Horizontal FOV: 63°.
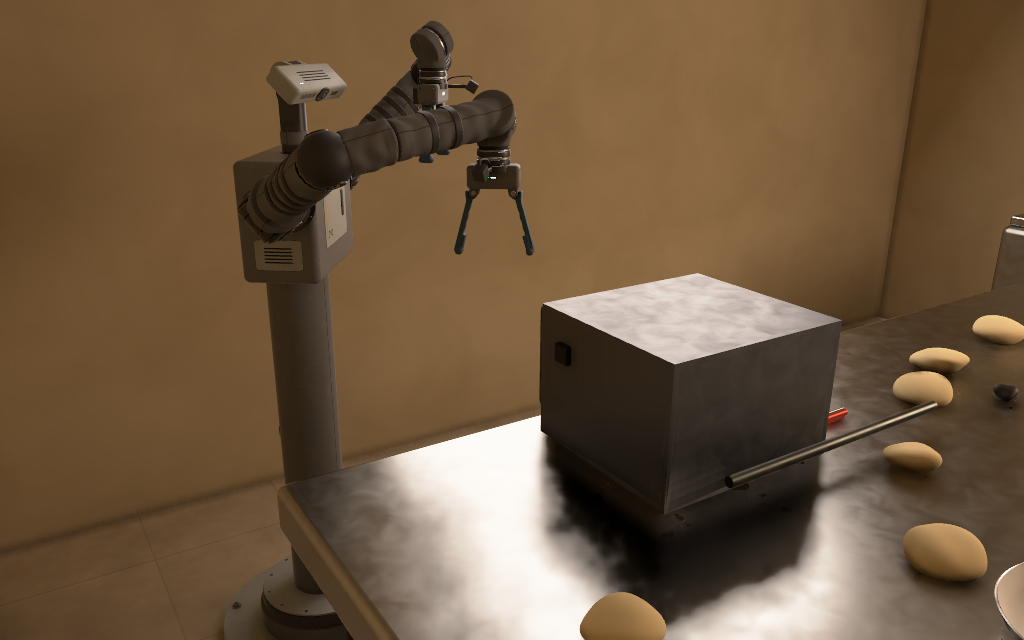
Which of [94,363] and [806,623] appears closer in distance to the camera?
[806,623]

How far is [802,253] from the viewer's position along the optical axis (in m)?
4.38

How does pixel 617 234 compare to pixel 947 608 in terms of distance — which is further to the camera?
pixel 617 234

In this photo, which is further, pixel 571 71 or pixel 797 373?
pixel 571 71

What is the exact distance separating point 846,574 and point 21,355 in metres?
2.37

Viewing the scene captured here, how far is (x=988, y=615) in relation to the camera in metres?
1.20

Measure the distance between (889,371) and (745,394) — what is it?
0.79 meters

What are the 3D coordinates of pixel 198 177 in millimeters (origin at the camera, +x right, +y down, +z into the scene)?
(-996, -453, 2659)

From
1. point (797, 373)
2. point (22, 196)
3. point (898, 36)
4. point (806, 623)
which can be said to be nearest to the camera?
point (806, 623)

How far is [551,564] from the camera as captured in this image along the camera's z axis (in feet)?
4.30

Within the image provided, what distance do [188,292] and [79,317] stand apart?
32.8 cm

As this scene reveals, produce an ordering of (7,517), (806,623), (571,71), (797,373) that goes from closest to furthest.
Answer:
(806,623) → (797,373) → (7,517) → (571,71)

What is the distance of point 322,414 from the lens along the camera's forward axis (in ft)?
6.86

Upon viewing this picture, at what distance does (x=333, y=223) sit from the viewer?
195.8 centimetres

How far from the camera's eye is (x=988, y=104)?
4.17 metres

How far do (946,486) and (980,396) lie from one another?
0.49 meters

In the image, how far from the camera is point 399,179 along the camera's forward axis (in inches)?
119.42

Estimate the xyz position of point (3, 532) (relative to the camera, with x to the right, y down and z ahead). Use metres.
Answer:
(-1.605, 0.671, 2.642)

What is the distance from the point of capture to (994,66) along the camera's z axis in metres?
4.12

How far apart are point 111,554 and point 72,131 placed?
130.8cm

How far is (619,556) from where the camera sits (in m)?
1.33

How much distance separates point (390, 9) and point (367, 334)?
3.790ft

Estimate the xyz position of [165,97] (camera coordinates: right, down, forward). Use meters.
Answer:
(-1.053, -0.676, 2.544)
